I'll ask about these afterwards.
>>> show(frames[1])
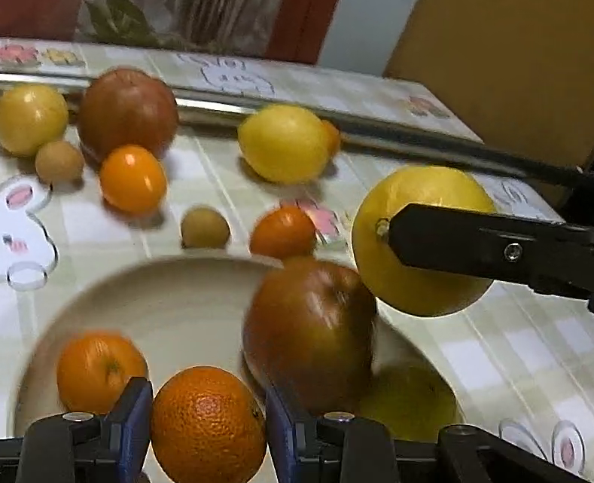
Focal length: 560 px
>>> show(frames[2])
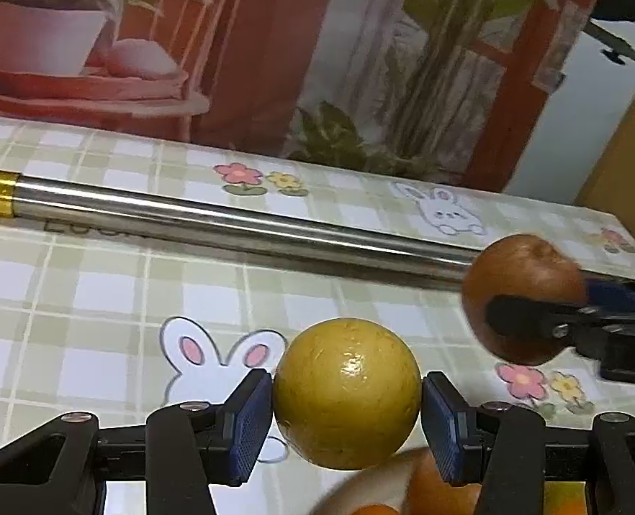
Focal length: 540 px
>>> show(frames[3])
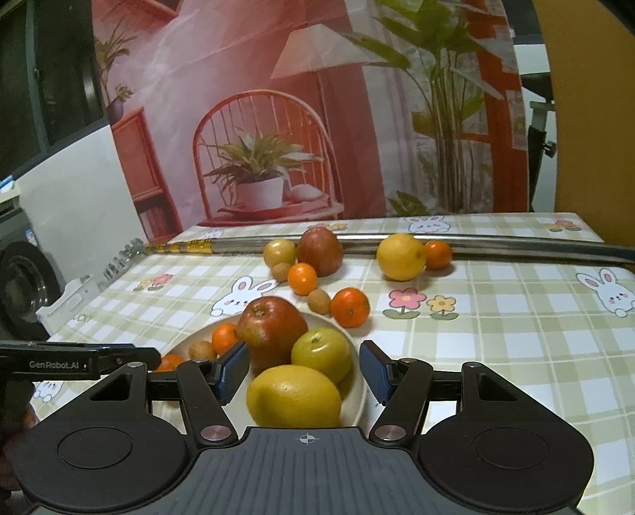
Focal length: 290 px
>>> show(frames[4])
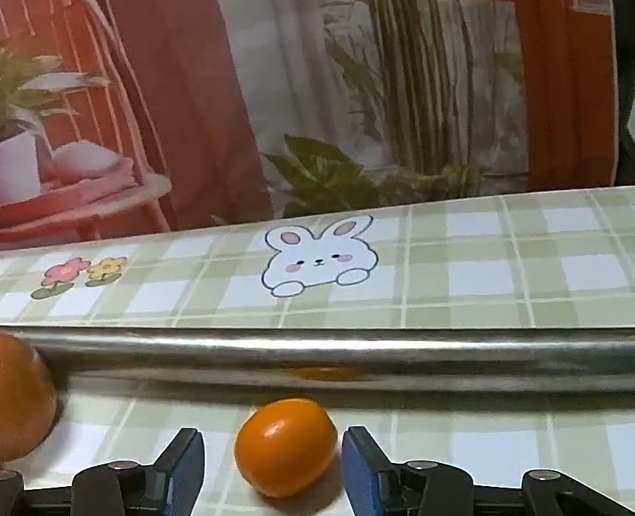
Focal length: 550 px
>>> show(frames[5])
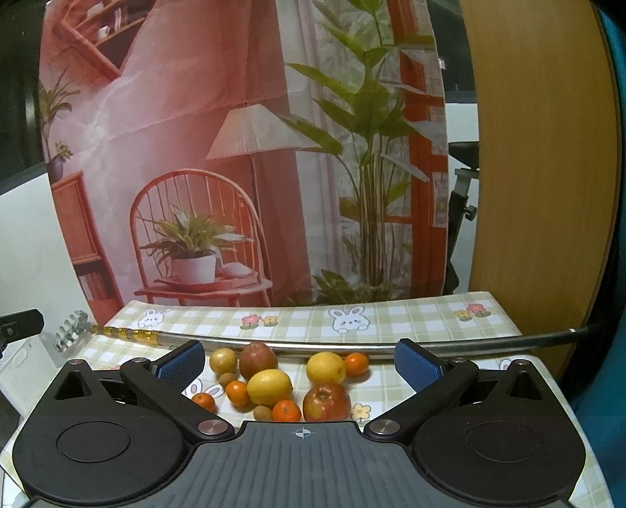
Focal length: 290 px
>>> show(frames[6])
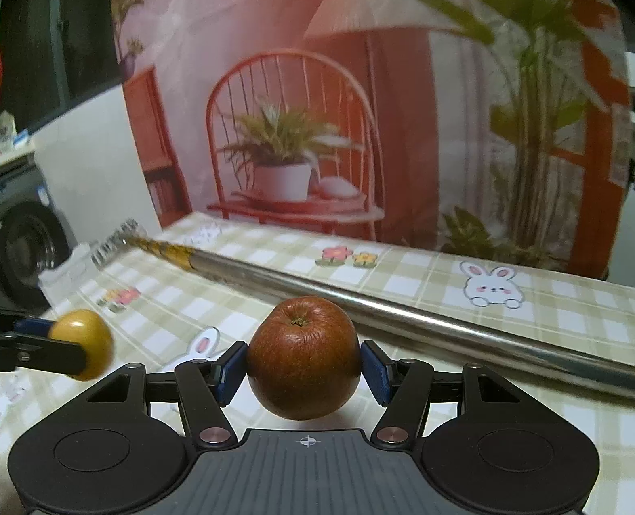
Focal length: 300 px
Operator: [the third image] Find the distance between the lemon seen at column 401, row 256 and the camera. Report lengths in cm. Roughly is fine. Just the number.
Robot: 32
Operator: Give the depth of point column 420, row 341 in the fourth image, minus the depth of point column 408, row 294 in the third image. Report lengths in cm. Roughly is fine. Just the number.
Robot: -9
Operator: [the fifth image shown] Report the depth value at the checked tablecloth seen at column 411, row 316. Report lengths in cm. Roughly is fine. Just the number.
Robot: 55
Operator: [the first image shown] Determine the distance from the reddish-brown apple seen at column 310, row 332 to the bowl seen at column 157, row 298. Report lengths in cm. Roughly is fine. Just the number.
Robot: 8
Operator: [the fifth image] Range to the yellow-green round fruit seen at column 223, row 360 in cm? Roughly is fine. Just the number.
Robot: 44
